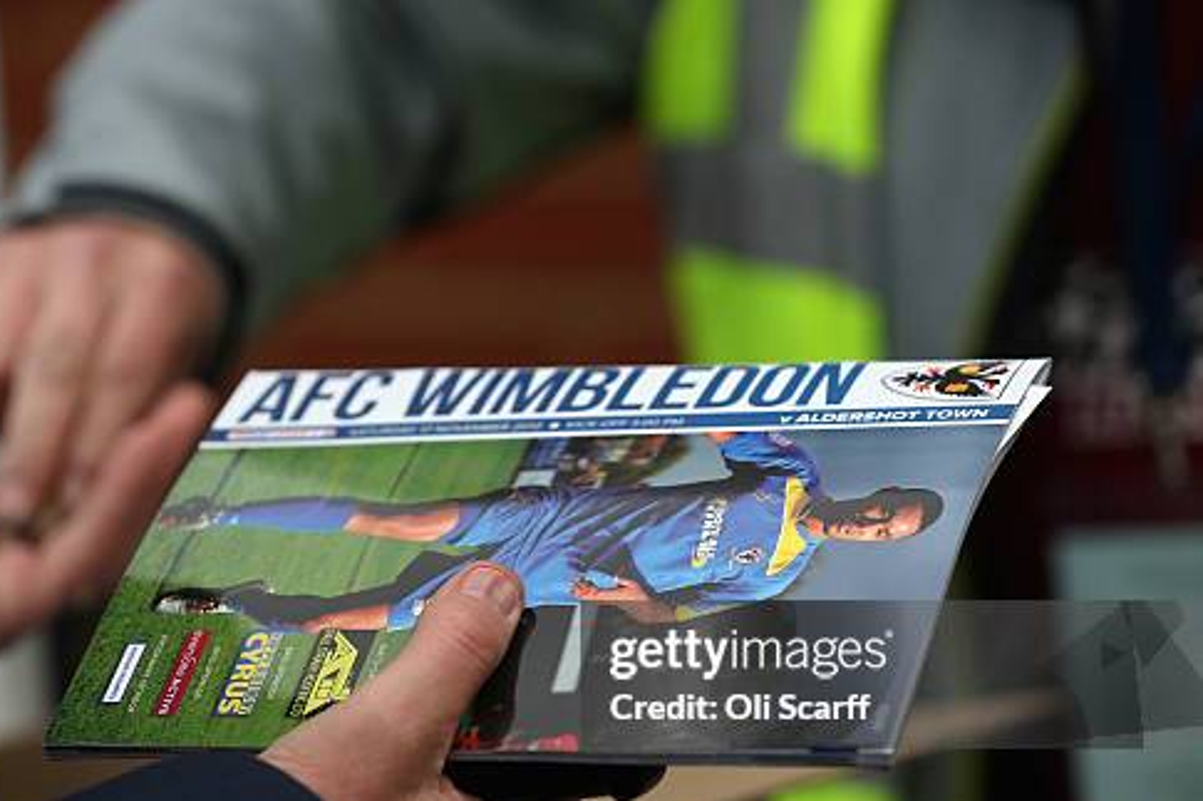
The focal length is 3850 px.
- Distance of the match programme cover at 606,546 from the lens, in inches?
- 30.6in.
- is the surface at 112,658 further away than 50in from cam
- No.
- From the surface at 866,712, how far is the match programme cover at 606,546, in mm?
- 69mm.
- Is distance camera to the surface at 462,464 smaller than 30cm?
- No.
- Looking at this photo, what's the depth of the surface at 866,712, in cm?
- 73.9cm.
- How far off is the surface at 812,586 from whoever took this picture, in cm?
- 76.0cm.
